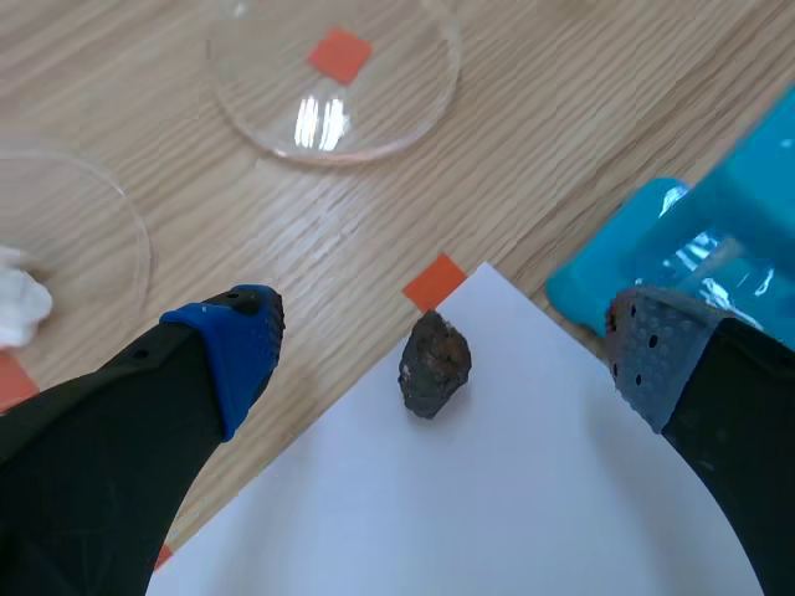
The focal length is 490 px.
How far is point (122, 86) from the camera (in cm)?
17.3
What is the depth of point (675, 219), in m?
0.112
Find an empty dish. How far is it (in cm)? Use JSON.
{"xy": [404, 63], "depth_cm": 18.0}
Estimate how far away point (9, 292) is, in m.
0.134
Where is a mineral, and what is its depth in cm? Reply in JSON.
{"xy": [434, 363], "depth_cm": 12.5}
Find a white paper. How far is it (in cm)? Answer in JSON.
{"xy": [472, 523], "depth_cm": 13.1}
